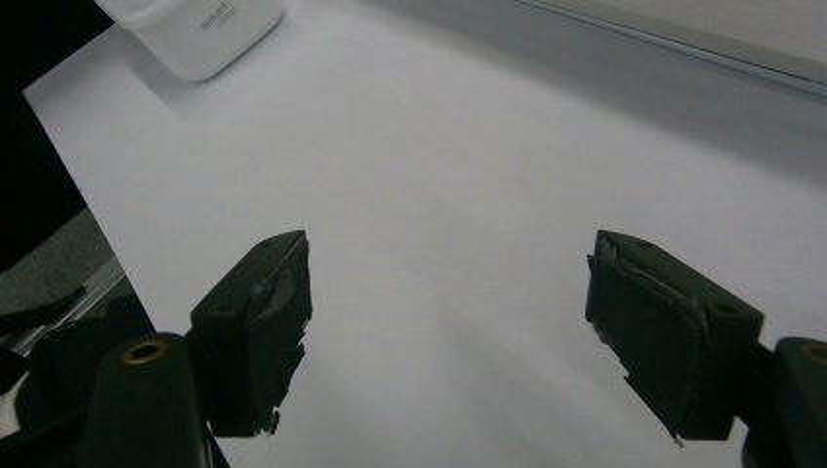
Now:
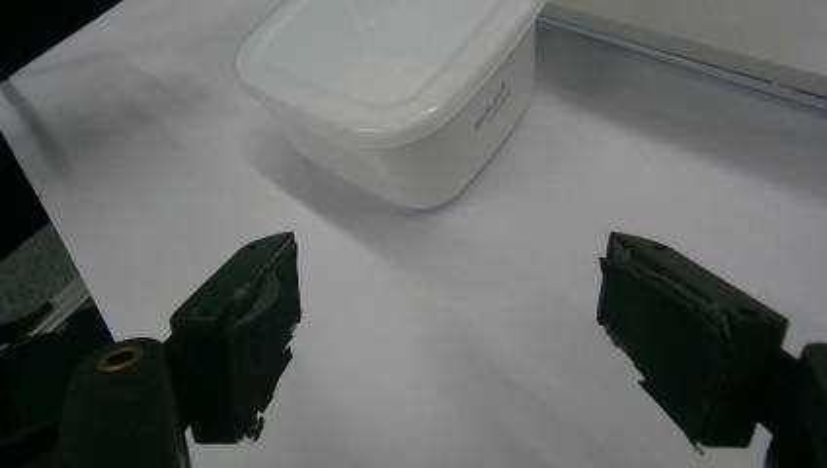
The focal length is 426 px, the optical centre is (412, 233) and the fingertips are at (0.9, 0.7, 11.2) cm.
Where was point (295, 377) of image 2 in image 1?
[310, 370]
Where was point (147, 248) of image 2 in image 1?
[180, 237]
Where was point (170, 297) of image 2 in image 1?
[201, 283]
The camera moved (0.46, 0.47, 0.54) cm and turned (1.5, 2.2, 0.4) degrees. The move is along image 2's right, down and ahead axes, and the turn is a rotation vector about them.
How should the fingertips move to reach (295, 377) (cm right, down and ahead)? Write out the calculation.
Match in image 1: (310, 370)
Lens distortion: small
With the camera's turn undone = (310, 370) rotated by (-1.5, -2.2, -0.4) degrees = (293, 385)
Parallax in y = 385 - 377 = 8 px, too small to triangulate
Estimated depth: about 18.7 cm
Right of the camera = (x - centre x) * depth / focal length = (295 - 412) * 18.7 / 426 = -5.1 cm
Down from the camera = (y - centre y) * depth / focal length = (377 - 233) * 18.7 / 426 = 6.3 cm
From the fingertips = (right, down, depth) - fingertips = (-5.1, 6.3, 18.7) - (0.9, 0.7, 11.2) = (-6.0, 5.6, 7.5) cm
Is that point where the fingertips would close? no
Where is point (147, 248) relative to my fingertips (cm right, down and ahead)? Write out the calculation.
Match in image 1: (180, 237)
Lens distortion: small, but the point shifts too little to triangulate reliably
Estimated depth: about 24.7 cm
Right of the camera: about -15.6 cm
Down from the camera: about 0.9 cm
From the fingertips = (right, down, depth) - fingertips = (-15.6, 0.9, 24.7) - (0.9, 0.7, 11.2) = (-16.5, 0.2, 13.5) cm
Is that point where the fingertips would close? no
